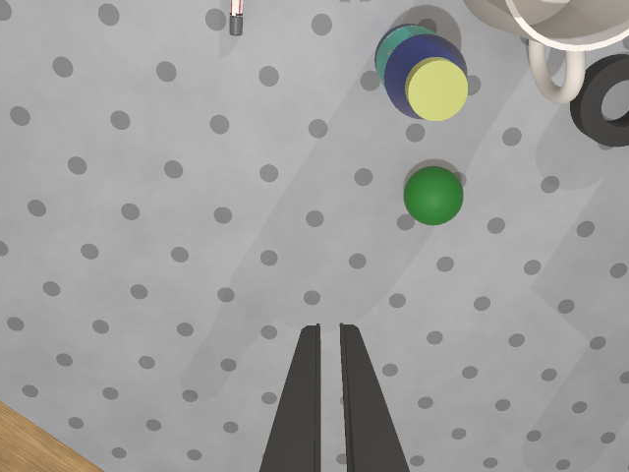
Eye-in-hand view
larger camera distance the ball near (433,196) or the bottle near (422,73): ball
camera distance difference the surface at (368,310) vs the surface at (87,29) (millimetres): 88
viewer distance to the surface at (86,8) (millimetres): 385
